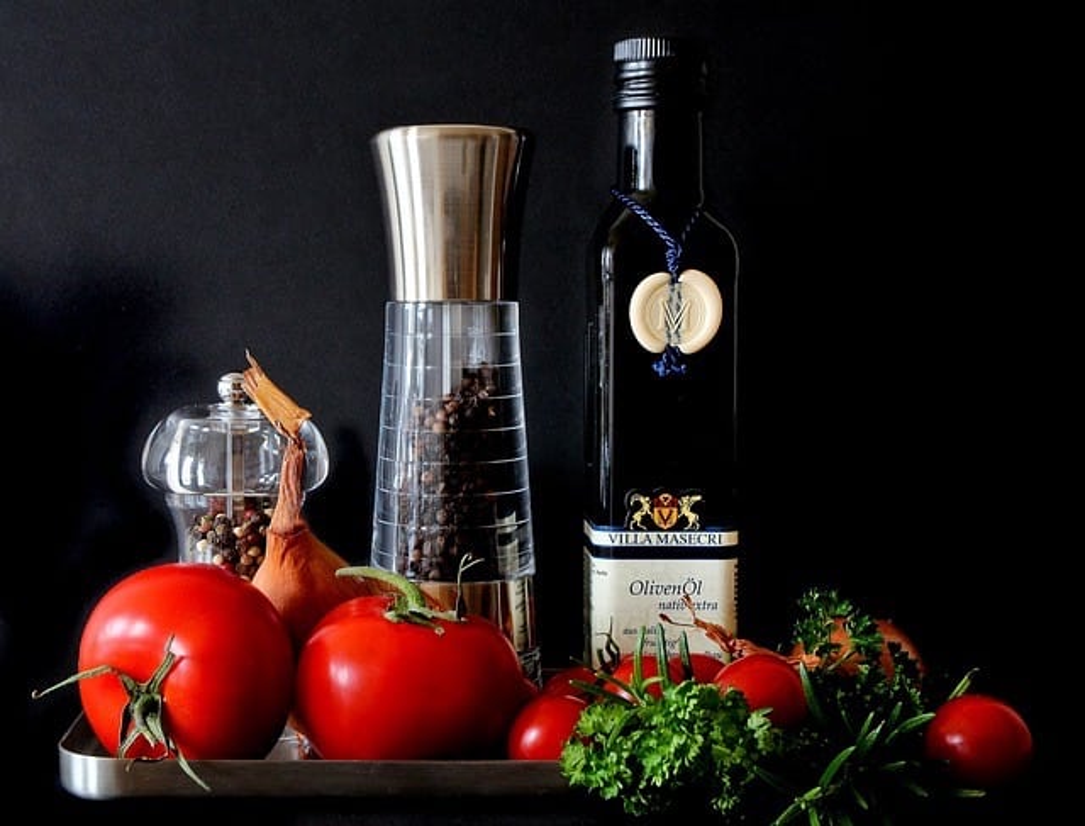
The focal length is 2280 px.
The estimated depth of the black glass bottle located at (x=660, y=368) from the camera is 78.2 cm.
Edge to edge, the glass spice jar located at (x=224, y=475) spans 6.3 cm.
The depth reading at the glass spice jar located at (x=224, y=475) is 80.5 cm.
